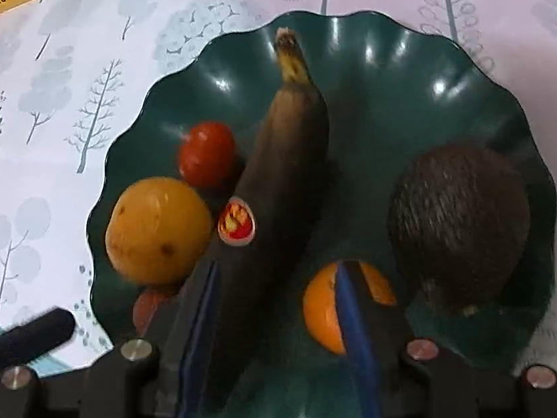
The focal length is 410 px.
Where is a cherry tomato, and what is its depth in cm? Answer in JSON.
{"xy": [206, 159], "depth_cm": 20.6}
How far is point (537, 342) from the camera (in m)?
0.15
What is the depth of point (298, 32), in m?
0.23
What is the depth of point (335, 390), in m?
0.17
